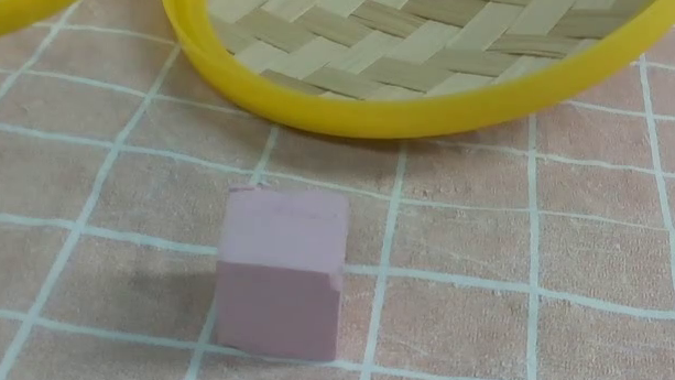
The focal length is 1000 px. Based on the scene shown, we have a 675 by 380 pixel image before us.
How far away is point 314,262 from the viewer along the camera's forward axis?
0.876 ft

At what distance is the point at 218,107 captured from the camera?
385 millimetres

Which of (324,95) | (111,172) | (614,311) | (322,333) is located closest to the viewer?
(322,333)

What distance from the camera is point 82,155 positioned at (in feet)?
1.17

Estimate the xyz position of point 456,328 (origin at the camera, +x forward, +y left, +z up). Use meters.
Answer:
(0.299, -0.036, -0.042)

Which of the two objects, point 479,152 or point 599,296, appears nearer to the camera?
point 599,296

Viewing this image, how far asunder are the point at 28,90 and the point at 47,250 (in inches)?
3.59

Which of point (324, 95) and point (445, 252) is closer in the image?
point (445, 252)

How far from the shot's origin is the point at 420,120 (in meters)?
0.35

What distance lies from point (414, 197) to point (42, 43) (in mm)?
167

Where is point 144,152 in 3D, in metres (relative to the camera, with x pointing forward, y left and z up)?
(0.360, 0.067, 0.013)

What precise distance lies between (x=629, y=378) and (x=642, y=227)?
74mm

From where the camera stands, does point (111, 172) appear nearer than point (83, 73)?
Yes

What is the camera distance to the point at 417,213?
342 millimetres

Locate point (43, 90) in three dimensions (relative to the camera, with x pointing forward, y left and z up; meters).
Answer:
(0.386, 0.108, 0.036)

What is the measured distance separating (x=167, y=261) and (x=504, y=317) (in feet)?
0.35

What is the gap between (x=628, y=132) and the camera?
1.285 ft

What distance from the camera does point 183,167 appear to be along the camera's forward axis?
35.4cm

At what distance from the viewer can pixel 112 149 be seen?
14.16 inches

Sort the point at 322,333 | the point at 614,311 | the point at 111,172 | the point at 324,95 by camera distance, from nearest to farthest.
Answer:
1. the point at 322,333
2. the point at 614,311
3. the point at 111,172
4. the point at 324,95

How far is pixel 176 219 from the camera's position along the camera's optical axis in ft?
1.09

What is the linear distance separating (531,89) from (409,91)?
5.7 cm

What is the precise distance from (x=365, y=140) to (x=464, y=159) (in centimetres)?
3.8
